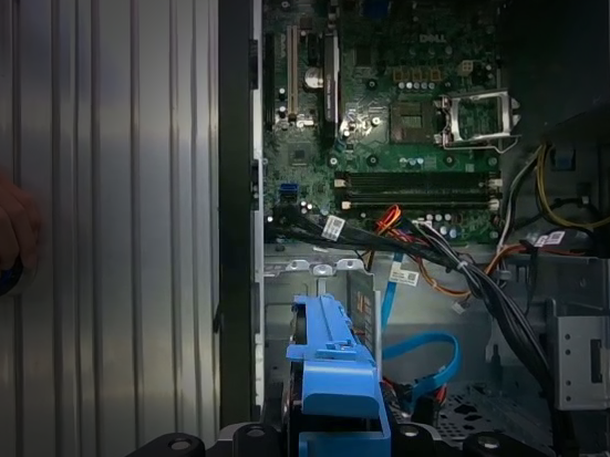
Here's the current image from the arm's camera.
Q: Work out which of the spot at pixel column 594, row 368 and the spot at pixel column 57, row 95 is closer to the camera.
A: the spot at pixel column 594, row 368
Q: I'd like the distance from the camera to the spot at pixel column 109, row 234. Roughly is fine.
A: 436 mm
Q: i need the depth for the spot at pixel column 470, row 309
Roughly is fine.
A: 444 mm
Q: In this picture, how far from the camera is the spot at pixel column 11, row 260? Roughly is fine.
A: 390 mm
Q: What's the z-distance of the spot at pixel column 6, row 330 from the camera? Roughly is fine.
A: 429 mm
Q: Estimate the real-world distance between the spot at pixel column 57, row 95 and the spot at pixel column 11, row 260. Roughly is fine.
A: 171 mm
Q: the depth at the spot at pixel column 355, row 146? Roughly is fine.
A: 430 mm
